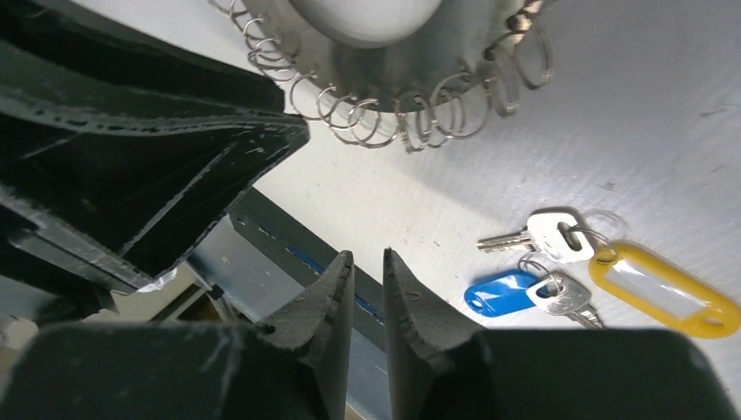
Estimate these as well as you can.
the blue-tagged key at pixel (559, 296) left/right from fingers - right by 8.9 cm
